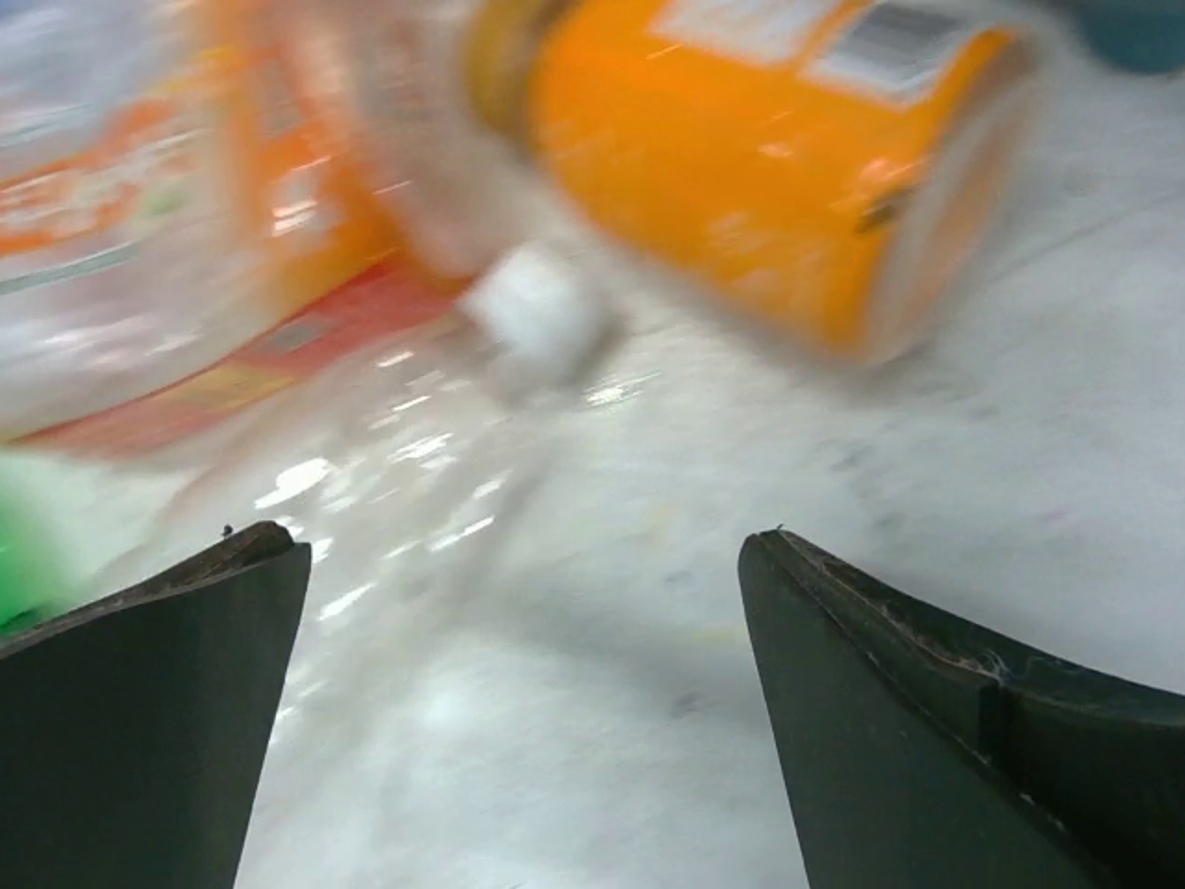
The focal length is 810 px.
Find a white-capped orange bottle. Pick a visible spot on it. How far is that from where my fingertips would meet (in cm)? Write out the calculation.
Where the fingertips would meet: pixel (520, 542), depth ≈ 14.9 cm
White-capped orange bottle: pixel (774, 137), depth ≈ 13.7 cm
Ahead = object depth - fingertip depth = 13.7 - 14.9 = -1.2 cm
Right of the fingertips ≈ 4.4 cm
Down from the fingertips ≈ -7.0 cm
Total distance = √(ahead² + right² + down²) = √((-1.2)² + 4.4² + (-7.0)²) = 8.4 cm
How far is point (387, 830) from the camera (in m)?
0.219
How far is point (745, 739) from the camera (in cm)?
19.6
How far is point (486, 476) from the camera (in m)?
0.218
